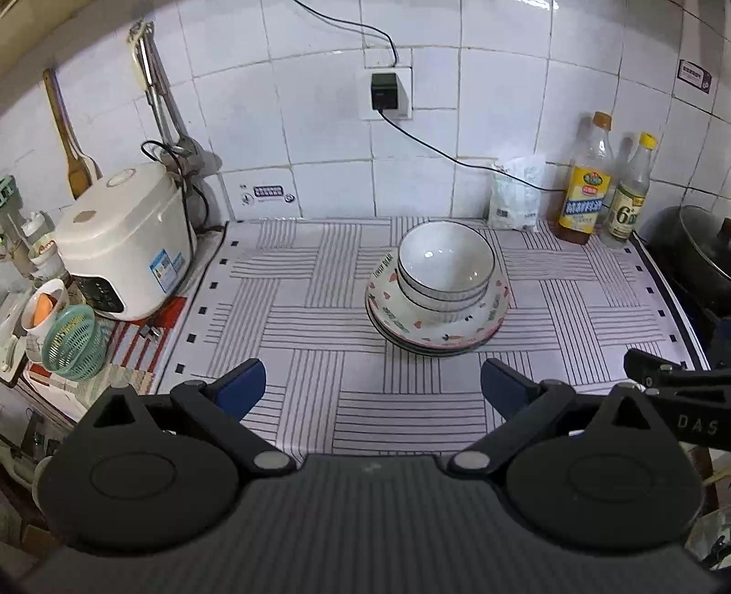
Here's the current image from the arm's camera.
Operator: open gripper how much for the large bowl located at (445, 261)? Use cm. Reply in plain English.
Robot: 11.4 cm
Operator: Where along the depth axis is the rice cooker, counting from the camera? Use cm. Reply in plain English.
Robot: It's 40.4 cm away.
